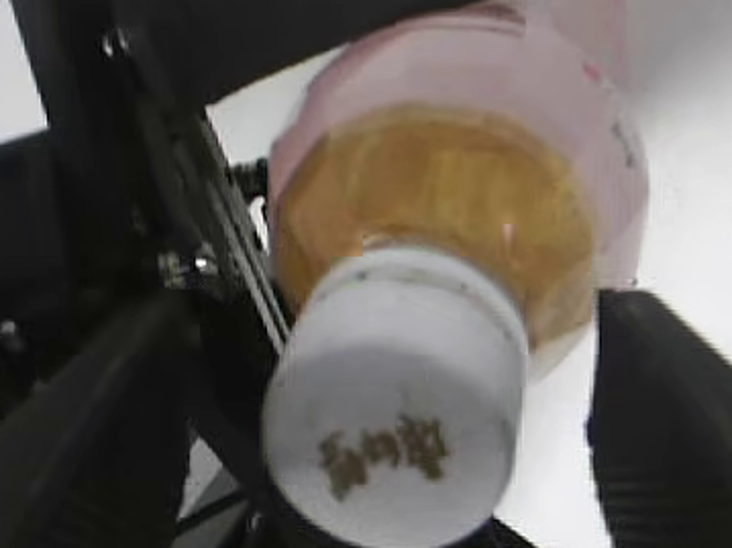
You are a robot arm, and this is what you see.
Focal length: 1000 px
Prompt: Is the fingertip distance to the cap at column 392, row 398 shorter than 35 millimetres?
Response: Yes.

